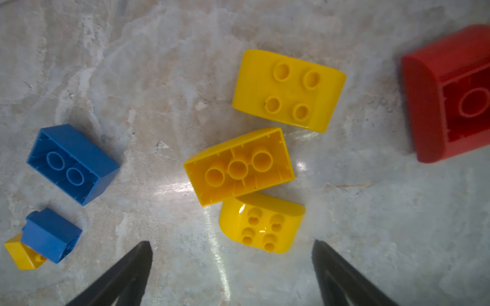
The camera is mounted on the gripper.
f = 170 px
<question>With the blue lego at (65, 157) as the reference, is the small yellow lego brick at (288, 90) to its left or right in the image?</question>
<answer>right</answer>
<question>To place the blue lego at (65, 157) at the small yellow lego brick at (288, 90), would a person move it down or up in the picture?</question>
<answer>up</answer>
